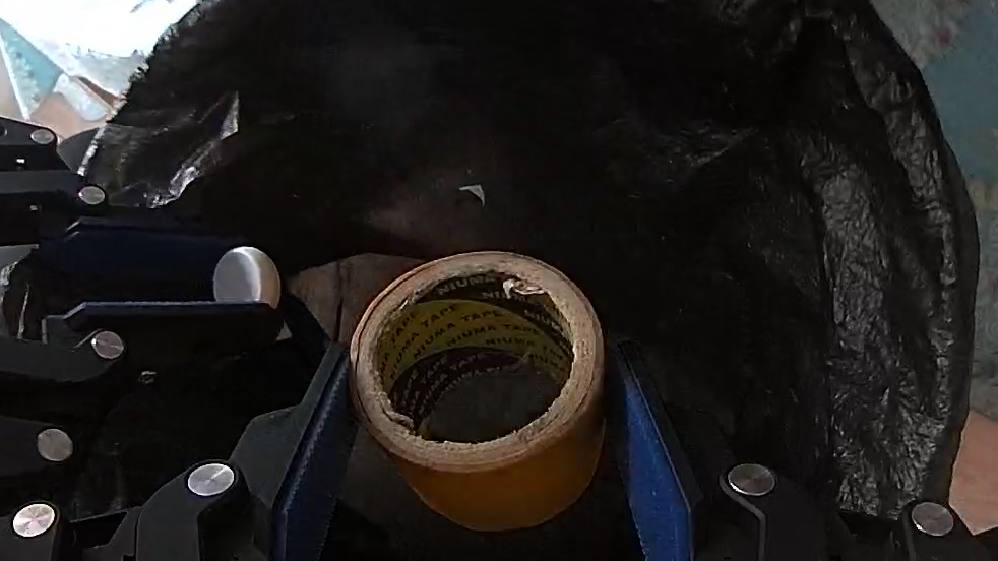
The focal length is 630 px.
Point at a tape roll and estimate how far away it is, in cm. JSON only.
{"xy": [457, 326], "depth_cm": 13.0}
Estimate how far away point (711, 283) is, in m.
0.184
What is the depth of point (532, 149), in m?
0.209
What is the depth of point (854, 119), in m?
0.113
